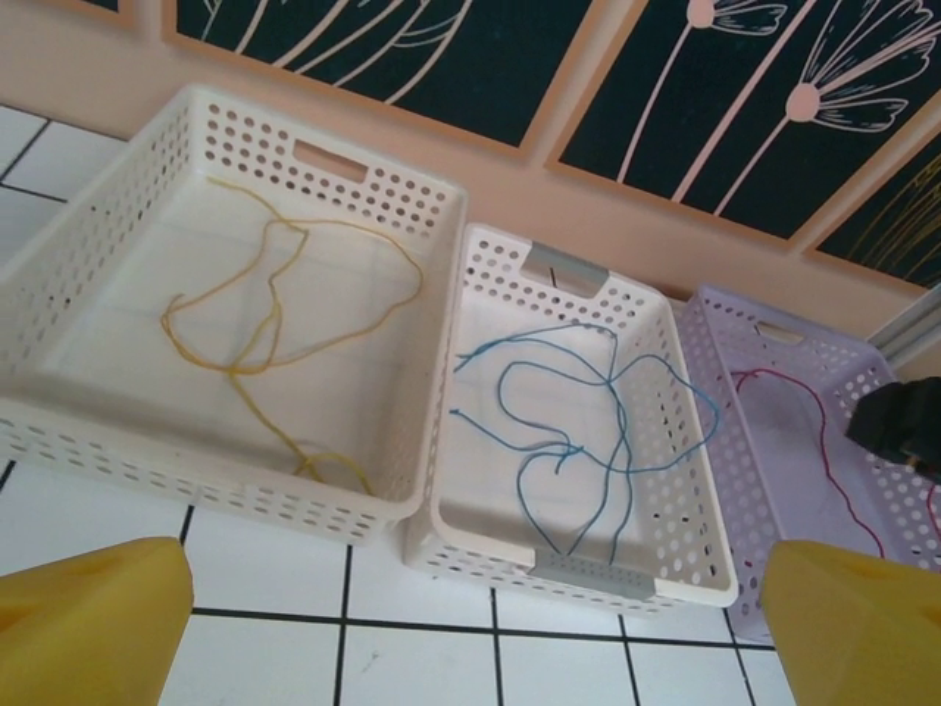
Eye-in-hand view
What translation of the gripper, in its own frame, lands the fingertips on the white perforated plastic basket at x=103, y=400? 237mm to the left, 118mm down, 249mm forward
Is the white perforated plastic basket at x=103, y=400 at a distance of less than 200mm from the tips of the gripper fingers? no
